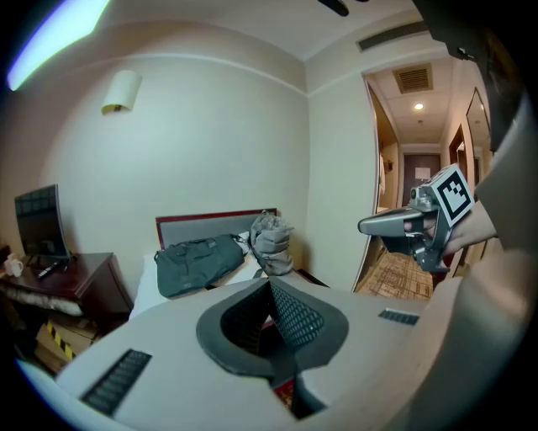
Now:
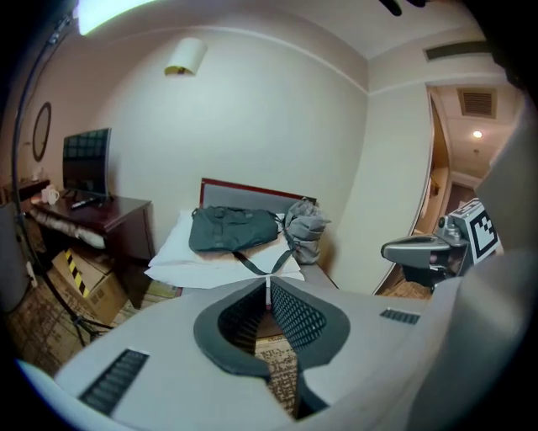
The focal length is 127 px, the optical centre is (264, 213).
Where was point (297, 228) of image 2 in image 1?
[262, 244]
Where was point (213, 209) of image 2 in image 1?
[175, 247]
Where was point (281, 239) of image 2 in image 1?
[249, 260]
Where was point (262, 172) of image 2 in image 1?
[216, 197]
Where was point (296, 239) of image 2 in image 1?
[265, 255]
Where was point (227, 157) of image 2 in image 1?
[176, 190]
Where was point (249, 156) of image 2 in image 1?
[198, 184]
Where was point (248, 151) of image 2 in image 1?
[196, 179]
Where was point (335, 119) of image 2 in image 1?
[278, 127]
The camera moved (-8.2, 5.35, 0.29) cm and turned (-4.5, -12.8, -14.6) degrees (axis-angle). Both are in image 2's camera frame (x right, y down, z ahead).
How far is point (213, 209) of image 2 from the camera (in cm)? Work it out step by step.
Same point in image 1: (175, 247)
Lens distortion: too large to triangulate
Estimated depth ≈ 75.7 cm
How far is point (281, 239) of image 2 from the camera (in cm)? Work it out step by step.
Same point in image 1: (249, 260)
Lens distortion: small
Without the rotation = (249, 260) rotated by (4.5, 12.8, 14.6) degrees = (267, 247)
Shift in x = 267 - 281 = -14 px
Pixels from centre = 267 - 264 = 3 px
Depth = (focal length * move right - pixels from centre * move ahead) / shift = (127 * (-8.2) - 3 * 0.29) / (-14) = (-1041.4 - 0.87) / (-14) = -1042.27 / (-14) = 74.4 cm
